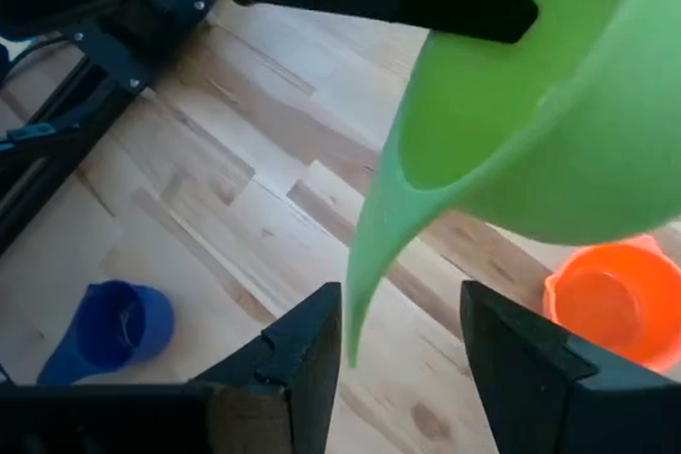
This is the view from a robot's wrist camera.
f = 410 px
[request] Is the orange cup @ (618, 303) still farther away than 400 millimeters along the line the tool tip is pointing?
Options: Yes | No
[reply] No
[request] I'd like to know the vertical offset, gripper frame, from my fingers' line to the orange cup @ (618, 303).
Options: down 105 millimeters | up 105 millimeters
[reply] down 105 millimeters
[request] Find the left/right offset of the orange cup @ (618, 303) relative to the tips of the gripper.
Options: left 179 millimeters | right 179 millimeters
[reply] right 179 millimeters
